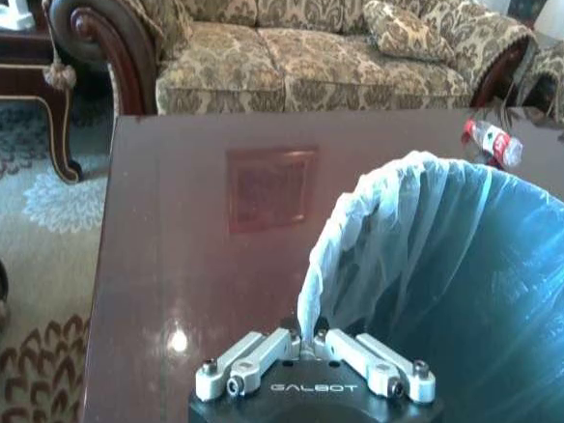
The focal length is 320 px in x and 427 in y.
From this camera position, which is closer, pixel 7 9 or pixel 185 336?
pixel 185 336

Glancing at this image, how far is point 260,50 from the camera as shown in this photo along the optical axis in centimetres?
150.1

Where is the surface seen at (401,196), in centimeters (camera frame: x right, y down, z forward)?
(10.8, -1.0, 28.2)

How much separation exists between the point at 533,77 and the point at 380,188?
6.338ft

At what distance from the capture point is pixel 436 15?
6.386 ft

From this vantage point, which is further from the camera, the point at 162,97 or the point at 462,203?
the point at 162,97

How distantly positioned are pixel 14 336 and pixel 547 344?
1.352 m

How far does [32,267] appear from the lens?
3.854 ft

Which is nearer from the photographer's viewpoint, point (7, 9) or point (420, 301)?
point (420, 301)

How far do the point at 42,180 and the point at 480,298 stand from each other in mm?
1724

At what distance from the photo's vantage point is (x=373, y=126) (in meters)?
1.034

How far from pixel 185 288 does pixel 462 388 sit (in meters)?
0.403

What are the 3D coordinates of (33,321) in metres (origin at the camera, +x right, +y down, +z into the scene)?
(-0.840, 0.278, 1.060)

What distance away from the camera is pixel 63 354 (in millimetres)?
1011

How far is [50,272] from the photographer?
3.867ft

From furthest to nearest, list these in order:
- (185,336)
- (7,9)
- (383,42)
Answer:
(383,42), (7,9), (185,336)

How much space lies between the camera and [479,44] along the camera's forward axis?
168.8cm

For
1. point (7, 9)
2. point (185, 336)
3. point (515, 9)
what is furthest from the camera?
point (515, 9)

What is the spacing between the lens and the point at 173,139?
0.832 m

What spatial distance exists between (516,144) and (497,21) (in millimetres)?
1076

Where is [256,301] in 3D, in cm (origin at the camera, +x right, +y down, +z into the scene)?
(-4.2, 11.2, 51.8)

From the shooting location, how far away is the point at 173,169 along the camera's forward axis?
0.742 m

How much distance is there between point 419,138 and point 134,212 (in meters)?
0.863
